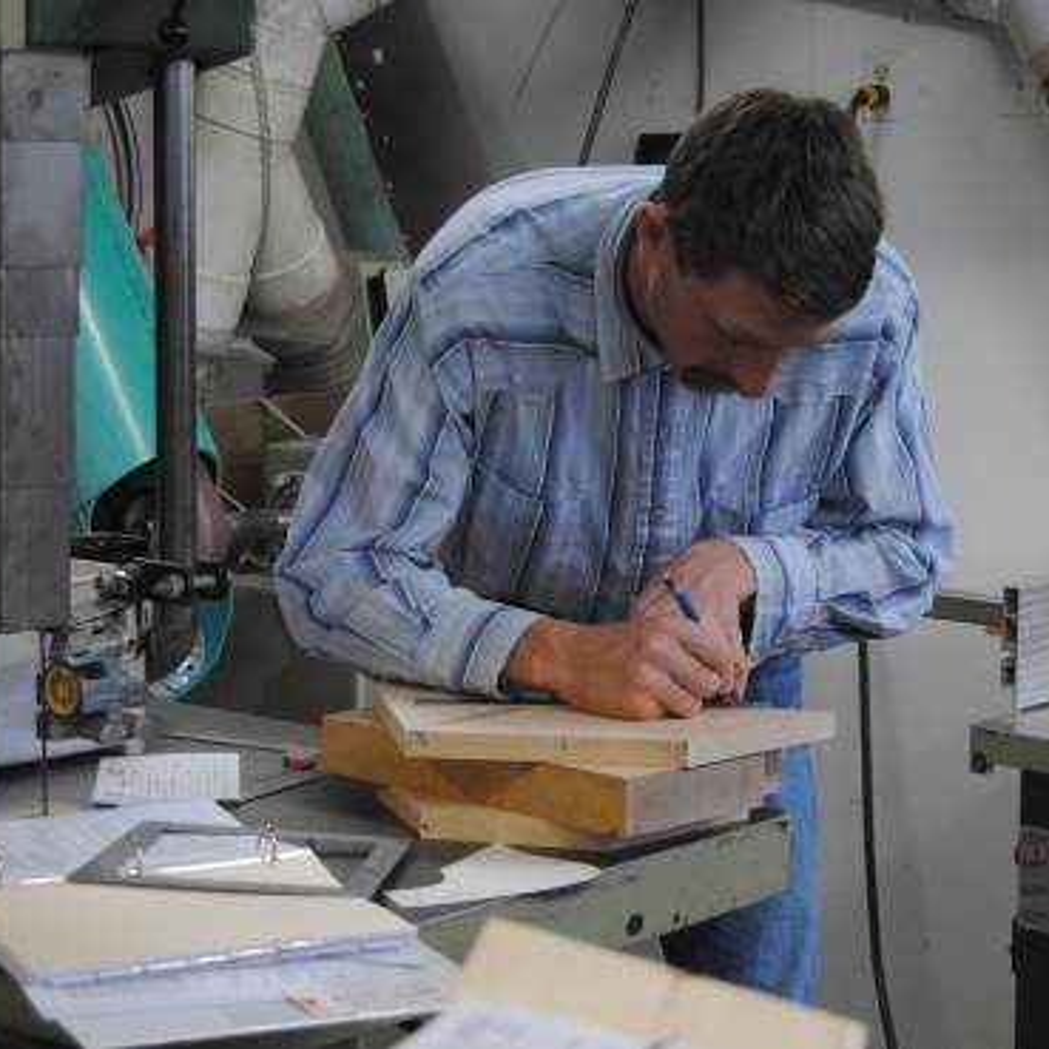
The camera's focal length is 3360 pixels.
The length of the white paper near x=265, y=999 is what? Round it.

29 cm

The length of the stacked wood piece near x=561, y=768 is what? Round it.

40 cm

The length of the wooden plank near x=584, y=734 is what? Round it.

35 cm

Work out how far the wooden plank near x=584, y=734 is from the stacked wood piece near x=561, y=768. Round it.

4 cm

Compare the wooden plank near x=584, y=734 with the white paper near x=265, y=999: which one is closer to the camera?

the white paper

